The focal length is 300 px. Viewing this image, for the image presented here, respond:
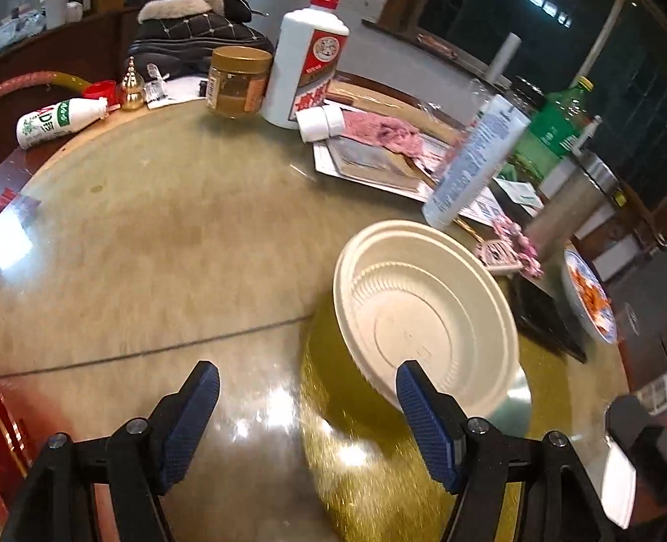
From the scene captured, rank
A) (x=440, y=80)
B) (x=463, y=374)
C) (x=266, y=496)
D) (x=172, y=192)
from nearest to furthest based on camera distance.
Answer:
(x=266, y=496), (x=463, y=374), (x=172, y=192), (x=440, y=80)

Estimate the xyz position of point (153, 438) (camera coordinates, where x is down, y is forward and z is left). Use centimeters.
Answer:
(4.5, 6.1, 4.7)

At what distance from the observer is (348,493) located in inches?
5.82

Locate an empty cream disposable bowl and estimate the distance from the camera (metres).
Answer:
(425, 317), 0.234 metres

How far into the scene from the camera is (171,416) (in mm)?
71

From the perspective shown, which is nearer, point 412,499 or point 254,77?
point 412,499

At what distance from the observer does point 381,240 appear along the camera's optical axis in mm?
208

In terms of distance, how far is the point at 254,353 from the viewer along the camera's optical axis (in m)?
0.203

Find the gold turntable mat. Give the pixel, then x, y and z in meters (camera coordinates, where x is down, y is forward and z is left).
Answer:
[371, 479], at (0.131, 0.157, -0.027)

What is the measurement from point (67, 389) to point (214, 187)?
0.230 m

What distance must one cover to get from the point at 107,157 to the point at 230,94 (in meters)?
0.162

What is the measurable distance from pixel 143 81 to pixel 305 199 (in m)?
0.320

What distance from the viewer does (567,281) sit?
36.0 centimetres

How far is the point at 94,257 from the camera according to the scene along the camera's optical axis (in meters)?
0.193

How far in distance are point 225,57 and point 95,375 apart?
328 mm

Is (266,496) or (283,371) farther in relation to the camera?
(283,371)

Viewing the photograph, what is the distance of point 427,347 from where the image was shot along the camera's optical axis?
8.58 inches

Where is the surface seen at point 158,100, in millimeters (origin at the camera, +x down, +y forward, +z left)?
(-263, 344, 256)

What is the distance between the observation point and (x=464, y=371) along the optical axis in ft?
0.659
